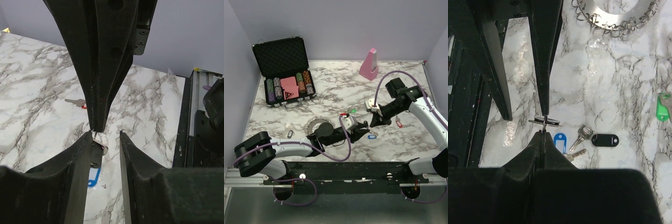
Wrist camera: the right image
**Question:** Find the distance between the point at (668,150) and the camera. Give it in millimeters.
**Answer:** 332 millimeters

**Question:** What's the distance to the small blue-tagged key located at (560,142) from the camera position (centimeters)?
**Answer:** 32.8 centimeters

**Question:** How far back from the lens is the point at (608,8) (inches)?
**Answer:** 13.0 inches

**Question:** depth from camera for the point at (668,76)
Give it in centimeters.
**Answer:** 33.2 centimeters

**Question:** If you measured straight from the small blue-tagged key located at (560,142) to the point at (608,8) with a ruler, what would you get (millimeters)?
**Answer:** 252 millimeters

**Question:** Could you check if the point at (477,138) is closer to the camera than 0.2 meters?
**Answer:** No

